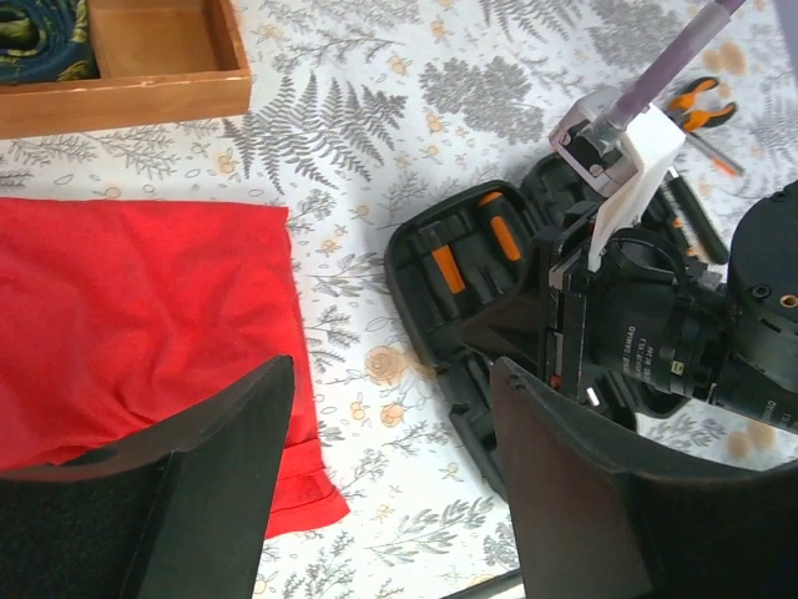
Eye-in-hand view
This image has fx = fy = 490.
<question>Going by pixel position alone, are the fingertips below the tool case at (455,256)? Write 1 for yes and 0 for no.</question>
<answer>1</answer>
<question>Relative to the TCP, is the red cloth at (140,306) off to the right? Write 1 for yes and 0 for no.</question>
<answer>0</answer>
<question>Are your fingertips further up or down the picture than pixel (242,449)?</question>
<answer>up</answer>
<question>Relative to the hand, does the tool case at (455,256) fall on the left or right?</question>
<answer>right</answer>
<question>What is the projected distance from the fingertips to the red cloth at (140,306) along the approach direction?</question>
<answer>~111 millimetres</answer>
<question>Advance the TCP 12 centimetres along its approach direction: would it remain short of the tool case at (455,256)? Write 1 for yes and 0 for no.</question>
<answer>1</answer>
